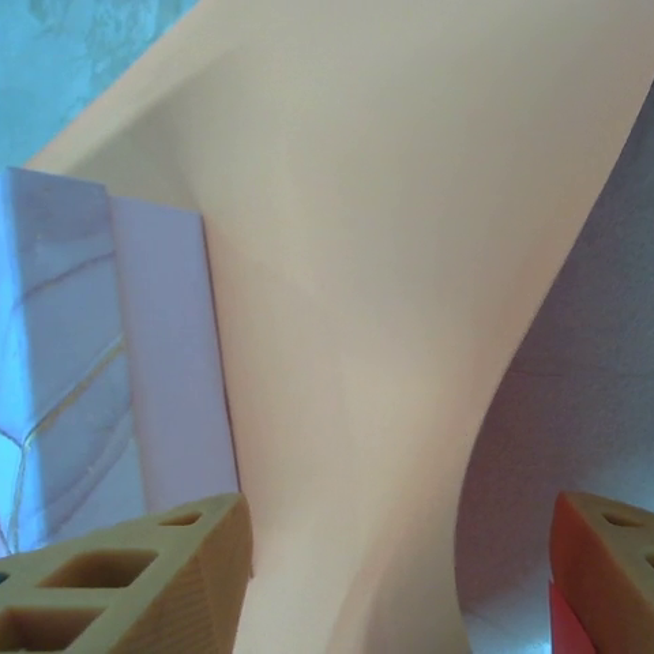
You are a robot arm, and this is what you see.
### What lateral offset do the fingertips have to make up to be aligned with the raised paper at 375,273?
Probably 0.01m to the left.

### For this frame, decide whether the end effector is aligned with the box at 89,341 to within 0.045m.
No.

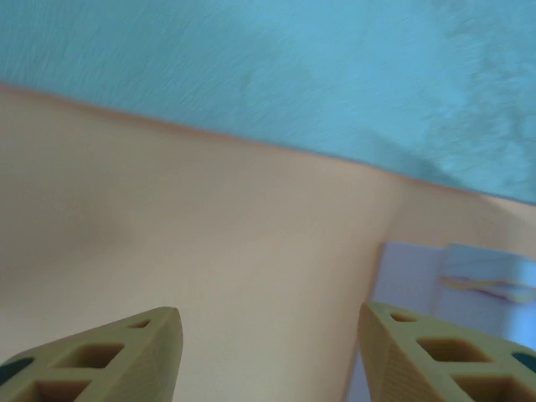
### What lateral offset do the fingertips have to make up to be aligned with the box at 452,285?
Probably 0.08m to the right.

